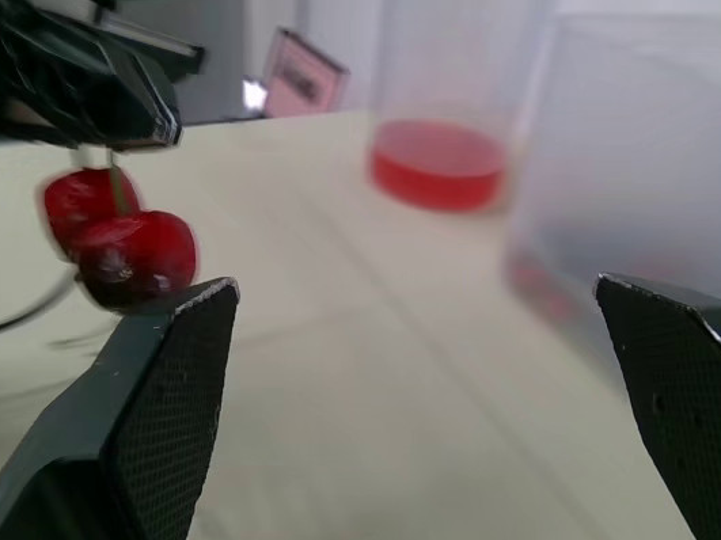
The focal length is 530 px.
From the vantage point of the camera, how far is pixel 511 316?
452 mm

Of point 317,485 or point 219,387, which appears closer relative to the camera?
point 219,387

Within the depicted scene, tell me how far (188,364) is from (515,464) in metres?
0.308

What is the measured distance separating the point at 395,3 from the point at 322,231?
237mm

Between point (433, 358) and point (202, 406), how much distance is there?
0.334 meters

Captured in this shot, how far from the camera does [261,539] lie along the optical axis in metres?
0.282

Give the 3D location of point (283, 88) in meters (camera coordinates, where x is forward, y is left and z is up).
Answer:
(1.076, 0.158, 0.372)

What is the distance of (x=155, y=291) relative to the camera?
13.9 centimetres

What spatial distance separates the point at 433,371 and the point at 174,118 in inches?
11.96

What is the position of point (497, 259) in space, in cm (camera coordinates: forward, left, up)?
(52.0, -13.5, 1.0)

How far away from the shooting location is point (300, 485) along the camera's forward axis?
1.014 ft

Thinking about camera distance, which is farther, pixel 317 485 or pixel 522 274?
pixel 522 274

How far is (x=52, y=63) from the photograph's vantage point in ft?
0.416

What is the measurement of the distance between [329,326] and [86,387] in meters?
0.354

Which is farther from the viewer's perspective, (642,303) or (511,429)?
(511,429)

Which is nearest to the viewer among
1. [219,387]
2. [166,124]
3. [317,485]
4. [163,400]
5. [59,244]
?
[163,400]

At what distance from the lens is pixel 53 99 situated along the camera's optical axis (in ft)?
0.432

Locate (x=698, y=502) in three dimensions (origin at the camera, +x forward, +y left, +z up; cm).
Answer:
(7.1, -4.6, -3.1)

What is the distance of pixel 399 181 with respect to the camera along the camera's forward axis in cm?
56.1

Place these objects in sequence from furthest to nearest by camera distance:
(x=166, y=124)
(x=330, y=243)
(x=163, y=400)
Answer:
(x=330, y=243) → (x=166, y=124) → (x=163, y=400)

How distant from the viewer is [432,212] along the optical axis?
57.9 centimetres

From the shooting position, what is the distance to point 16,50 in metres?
0.133

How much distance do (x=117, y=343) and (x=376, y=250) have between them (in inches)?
17.34
